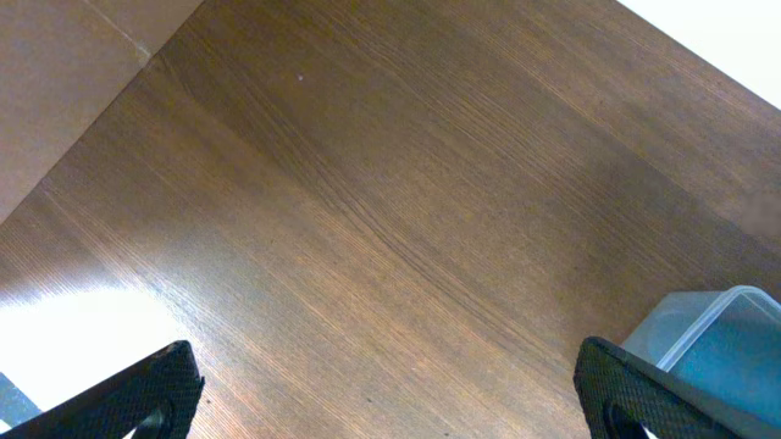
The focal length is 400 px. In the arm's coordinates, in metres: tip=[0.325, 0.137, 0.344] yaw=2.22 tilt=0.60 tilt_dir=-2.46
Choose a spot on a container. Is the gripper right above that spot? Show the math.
Container: pixel (685, 337)
Going straight down, the gripper lands at: (397, 295)
Offset right in the picture ≈ 0.229 m
Offset up in the picture ≈ -0.024 m
Picture right, in the arm's axes = (cos(yaw), sin(yaw)) = (cos(2.22), sin(2.22)) = (-0.605, 0.797)
Picture up, in the arm's axes = (-sin(yaw), cos(yaw)) = (-0.797, -0.605)
Move = offset right × picture right + offset up × picture up = 0.229 × (-0.605, 0.797) + (-0.024) × (-0.797, -0.605) = (-0.119, 0.197) m
Goal = tip + move = (0.325, 0.137) + (-0.119, 0.197) = (0.206, 0.334) m
Distance to move = √((-0.119)² + 0.197²) = 0.230 m
Lined up (within 0.02 m)? 0.230 ≥ 0.02, so no
